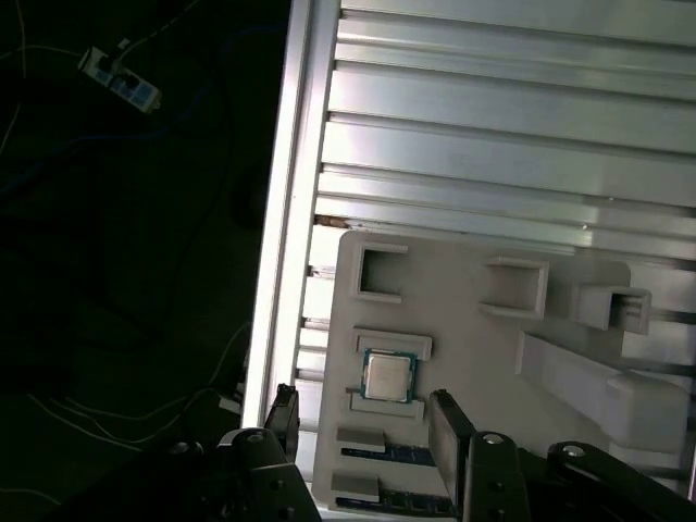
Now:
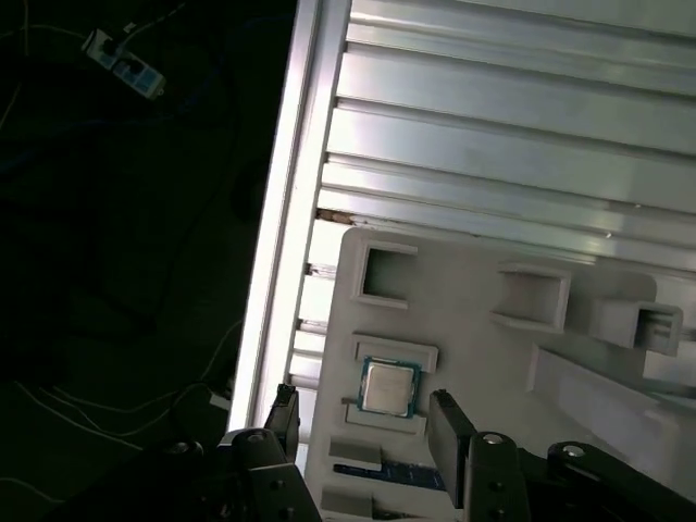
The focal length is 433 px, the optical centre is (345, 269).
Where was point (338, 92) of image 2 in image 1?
[330, 107]
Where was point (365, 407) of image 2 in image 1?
[368, 395]
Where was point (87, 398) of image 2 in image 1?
[99, 407]
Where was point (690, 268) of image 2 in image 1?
[660, 253]
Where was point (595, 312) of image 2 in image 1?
[575, 298]
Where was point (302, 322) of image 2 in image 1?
[306, 320]
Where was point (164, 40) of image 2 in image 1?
[158, 55]
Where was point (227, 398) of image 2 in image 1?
[236, 400]
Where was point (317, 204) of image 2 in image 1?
[314, 211]
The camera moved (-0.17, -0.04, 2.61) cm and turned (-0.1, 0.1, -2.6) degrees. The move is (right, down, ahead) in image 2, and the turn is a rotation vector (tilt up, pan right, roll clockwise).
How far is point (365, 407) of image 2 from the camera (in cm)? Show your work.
Match in image 1: (368, 395)
Lens distortion: small
Without the rotation = (368, 395) rotated by (0.1, -0.1, 2.6) degrees = (362, 395)
Shift in y = 395 - 407 = -12 px
Pixels from centre = 395 - 269 = 126 px
Depth = (focal length × move down - pixels from centre × move ahead) / shift = (433 × (-0.04) - 126 × 2.61) / (-12) = (-17.32 - 328.86) / (-12) = -346.18 / (-12) = 28.8 cm
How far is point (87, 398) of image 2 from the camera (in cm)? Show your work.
Match in image 1: (99, 407)
Lens distortion: small
Without the rotation = (99, 407) rotated by (0.1, -0.1, 2.6) degrees = (92, 395)
Shift in x = 92 - 87 = 5 px, too small to triangulate
Depth by eye ≈ 118.6 cm
